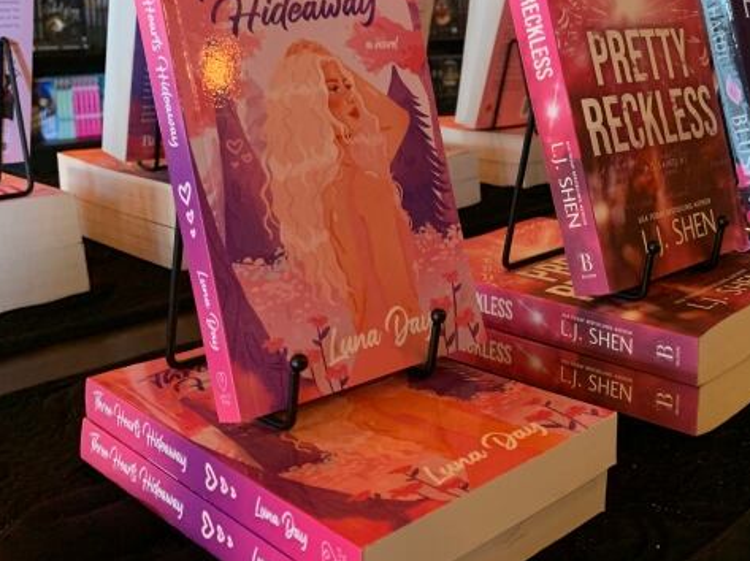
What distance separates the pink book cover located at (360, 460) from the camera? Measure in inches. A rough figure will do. It's roughly 20 in from the lens.
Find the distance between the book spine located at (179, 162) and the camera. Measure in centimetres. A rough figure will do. Maybe 53 cm.
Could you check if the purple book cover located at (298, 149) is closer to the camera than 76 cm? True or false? True.
